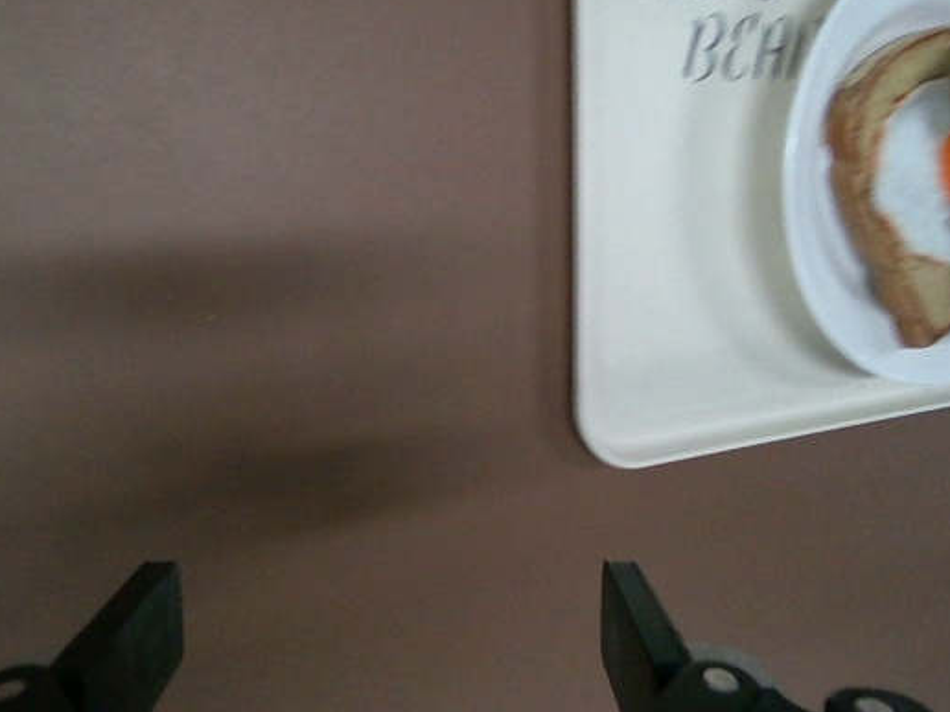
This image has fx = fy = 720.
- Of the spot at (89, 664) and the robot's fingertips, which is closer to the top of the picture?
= The robot's fingertips.
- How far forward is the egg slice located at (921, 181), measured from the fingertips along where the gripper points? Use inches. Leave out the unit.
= 7.3
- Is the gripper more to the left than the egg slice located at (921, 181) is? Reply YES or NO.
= YES.
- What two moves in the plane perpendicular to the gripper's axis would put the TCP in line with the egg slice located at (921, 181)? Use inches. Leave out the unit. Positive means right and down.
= 9.5, -4.2
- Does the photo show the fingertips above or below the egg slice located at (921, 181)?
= Below.
